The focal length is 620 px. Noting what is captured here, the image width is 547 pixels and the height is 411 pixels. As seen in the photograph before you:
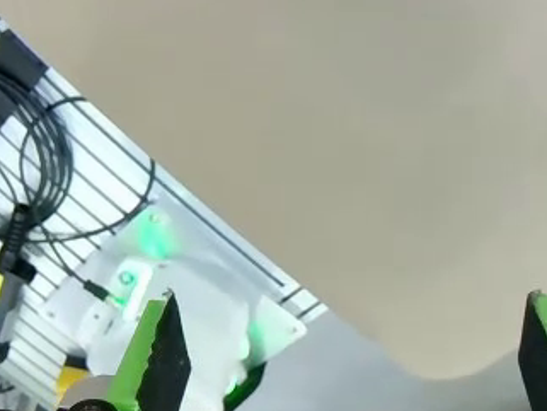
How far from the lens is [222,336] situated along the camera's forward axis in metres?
0.636

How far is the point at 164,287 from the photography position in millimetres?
641

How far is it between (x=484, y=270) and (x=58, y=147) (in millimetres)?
429

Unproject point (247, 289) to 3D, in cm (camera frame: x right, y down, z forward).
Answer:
(-3.0, 9.5, 69.9)

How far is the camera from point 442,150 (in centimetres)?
44.1

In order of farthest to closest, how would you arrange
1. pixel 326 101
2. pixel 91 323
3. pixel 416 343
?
pixel 91 323 > pixel 416 343 > pixel 326 101

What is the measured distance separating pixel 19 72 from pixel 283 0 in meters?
0.314

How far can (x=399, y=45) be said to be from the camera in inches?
15.79

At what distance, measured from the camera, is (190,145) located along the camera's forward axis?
0.451 m

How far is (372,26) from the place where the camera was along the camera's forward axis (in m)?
0.396

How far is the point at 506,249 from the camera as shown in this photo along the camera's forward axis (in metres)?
0.484

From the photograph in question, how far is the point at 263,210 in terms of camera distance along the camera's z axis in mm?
475

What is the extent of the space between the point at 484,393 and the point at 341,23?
5.895 feet

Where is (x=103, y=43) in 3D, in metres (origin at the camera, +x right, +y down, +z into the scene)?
(-0.122, -0.111, 0.413)

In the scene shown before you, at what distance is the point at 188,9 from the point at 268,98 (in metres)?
0.083

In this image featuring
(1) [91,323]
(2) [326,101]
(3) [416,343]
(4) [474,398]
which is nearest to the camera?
(2) [326,101]

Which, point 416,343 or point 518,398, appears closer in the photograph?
point 416,343

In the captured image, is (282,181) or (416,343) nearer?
(282,181)

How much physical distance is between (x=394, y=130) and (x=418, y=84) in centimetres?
3.9

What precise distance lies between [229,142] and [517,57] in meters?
0.215

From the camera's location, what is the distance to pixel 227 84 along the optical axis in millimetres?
424

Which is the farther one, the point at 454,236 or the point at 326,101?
the point at 454,236

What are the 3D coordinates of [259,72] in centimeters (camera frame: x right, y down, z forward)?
(-1.0, -9.1, 41.8)
